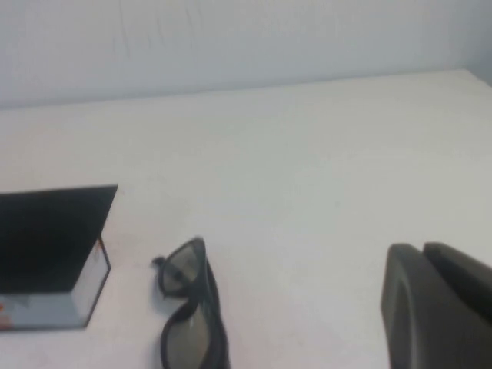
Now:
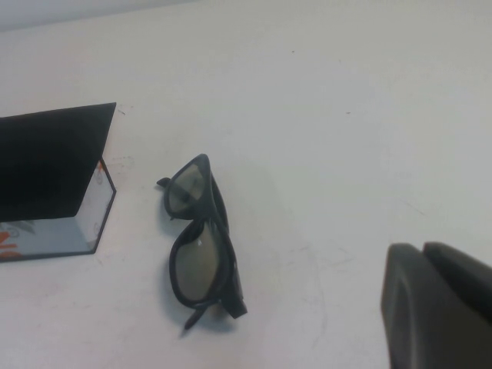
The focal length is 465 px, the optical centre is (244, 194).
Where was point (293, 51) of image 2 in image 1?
[285, 143]
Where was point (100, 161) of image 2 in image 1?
[98, 239]
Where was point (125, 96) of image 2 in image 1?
[125, 176]
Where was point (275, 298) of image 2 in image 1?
out of view
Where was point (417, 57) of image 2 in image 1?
[399, 154]
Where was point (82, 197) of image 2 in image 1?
[80, 272]
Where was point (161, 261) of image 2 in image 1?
[151, 340]
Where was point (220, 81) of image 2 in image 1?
[216, 167]
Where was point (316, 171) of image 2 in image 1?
[305, 256]
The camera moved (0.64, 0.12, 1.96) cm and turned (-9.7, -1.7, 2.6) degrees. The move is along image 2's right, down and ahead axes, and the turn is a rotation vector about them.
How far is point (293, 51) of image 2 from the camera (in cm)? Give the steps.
Same point in image 1: (285, 143)
Lens distortion: small
Corrected for the turn = (285, 143) rotated by (9.7, 1.7, -2.6) degrees = (296, 59)
Parallax in y = 59 - 51 = 8 px, too small to triangulate
Depth ≈ 54.5 cm
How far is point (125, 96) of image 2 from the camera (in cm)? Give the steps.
Same point in image 1: (125, 176)
Lens distortion: small
Corrected for the turn = (125, 176) rotated by (9.7, 1.7, -2.6) degrees = (135, 102)
Parallax in x = 135 - 125 = 10 px
Pixels from centre = 135 - 244 = -109 px
Depth = (focal length * move right - pixels from centre * move ahead) / parallax = (465 * 0.64 - (-109) * 1.96) / 10 = (297.6 - (-213.64)) / 10 = 511.24 / 10 = 51.1 cm
